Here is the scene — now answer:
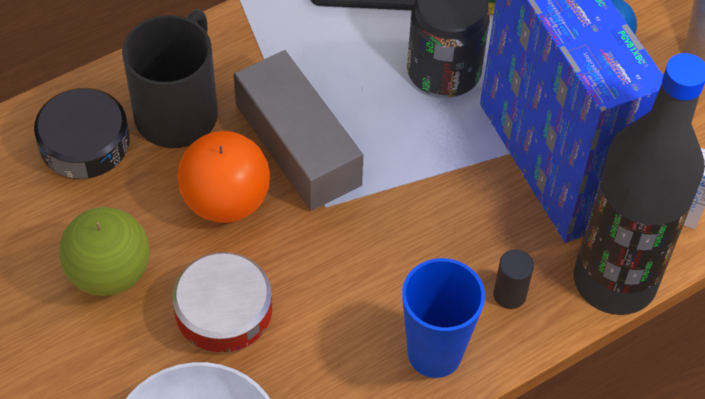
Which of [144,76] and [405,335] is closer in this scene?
[405,335]

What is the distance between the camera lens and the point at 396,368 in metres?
1.25

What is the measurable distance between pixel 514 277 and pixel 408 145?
7.84 inches

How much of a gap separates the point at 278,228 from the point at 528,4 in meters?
0.31

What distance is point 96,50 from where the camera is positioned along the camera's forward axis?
87.84 inches

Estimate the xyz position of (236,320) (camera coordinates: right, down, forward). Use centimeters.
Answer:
(-9.8, 10.2, 123.2)

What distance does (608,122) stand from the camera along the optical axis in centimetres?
117.1

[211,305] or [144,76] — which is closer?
[211,305]

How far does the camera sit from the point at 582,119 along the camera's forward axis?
3.900 ft

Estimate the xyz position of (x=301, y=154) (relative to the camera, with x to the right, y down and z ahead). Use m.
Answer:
(-0.046, -0.041, 1.304)

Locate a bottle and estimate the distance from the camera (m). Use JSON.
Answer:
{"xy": [643, 197], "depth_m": 1.127}

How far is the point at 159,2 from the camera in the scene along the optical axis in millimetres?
2285

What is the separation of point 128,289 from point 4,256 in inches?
4.65

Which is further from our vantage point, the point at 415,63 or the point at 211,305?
the point at 415,63

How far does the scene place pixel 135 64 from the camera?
4.433 ft

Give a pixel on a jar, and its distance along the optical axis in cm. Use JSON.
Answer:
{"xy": [447, 45], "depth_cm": 133.5}

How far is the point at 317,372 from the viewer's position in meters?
1.25

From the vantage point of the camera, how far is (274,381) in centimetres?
124.1

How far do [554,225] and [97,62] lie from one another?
0.47 meters
